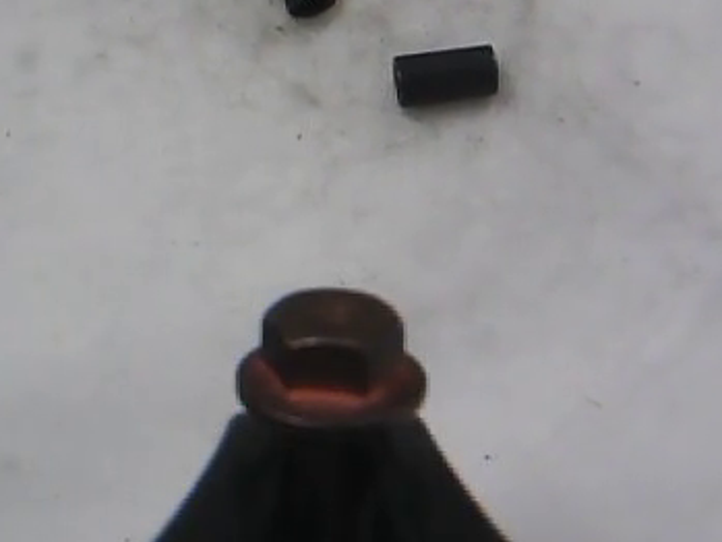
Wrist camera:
- the bolt seen at 332,356 camera range (metres): 0.109
- the bolt seen at 332,356 distance from the point at 489,300 (metres): 0.241
- depth of the point at 632,166 (metres): 0.352
- the point at 197,251 observed depth (metres): 0.350
- measured depth of the point at 178,267 (metres): 0.349
- the point at 141,505 range from camera (metres): 0.337
